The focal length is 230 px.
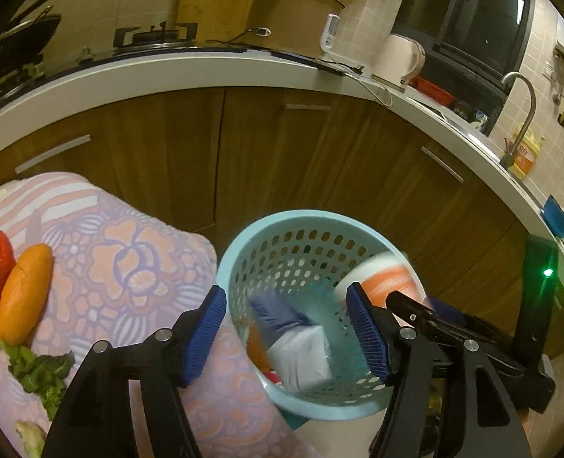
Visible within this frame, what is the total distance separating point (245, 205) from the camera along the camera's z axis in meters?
0.585

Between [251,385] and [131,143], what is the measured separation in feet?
1.171

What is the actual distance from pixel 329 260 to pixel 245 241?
0.557 feet

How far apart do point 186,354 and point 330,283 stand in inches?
14.20

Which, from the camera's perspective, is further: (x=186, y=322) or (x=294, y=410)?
(x=294, y=410)

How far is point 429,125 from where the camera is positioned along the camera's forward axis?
17.80 inches

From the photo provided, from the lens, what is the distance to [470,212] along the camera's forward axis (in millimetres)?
446

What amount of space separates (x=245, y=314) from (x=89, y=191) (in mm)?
289

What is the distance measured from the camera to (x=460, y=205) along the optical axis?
46.4cm

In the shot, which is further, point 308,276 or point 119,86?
point 308,276

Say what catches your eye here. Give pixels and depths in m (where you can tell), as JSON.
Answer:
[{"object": "blurred white-and-blue carton", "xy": [300, 348]}, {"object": "pink floral cloth", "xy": [129, 267], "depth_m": 0.149}, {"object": "pale blue perforated plastic basket", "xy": [287, 240], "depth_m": 0.334}]

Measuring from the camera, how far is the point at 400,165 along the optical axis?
57.9cm

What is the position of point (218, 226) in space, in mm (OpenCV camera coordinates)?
(-162, -5, 579)

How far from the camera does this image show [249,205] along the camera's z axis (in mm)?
598

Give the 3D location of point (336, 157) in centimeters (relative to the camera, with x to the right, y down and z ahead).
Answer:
(16.9, -22.3, 68.4)

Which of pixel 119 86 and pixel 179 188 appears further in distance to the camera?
pixel 179 188

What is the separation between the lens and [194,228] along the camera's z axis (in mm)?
527

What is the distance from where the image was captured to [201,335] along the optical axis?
8.4 centimetres
